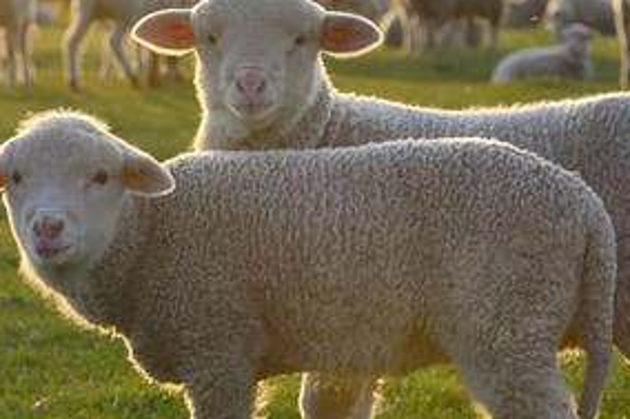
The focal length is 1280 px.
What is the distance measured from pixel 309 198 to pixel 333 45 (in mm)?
1160

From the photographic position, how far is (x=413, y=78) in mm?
20180

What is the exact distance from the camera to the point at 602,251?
404 centimetres

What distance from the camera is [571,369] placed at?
7.31 m

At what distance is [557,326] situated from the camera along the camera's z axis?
399cm

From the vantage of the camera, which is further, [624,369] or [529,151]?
[624,369]

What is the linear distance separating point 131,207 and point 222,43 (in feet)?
3.38

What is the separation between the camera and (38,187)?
428 cm

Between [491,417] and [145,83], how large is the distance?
54.0 ft

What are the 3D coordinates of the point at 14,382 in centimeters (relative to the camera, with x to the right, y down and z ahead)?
(-162, 93, 688)

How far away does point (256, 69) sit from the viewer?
4.97 metres

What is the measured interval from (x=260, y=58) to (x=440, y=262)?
1375 millimetres

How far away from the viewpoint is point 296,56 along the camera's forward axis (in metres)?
5.17

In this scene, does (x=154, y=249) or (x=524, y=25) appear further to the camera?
(x=524, y=25)

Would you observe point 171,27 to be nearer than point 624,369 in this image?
Yes

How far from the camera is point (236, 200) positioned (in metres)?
4.45

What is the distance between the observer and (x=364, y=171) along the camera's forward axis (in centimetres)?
429

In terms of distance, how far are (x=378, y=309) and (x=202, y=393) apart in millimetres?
688

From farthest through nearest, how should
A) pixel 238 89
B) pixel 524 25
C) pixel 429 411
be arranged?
pixel 524 25
pixel 429 411
pixel 238 89

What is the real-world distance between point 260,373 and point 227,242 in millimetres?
473

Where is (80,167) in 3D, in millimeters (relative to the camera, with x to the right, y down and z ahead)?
(-786, -142, 4285)

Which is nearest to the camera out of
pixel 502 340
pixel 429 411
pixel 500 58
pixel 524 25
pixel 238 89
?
pixel 502 340

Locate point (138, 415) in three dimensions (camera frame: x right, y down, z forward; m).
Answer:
(-0.88, 1.03, 6.38)
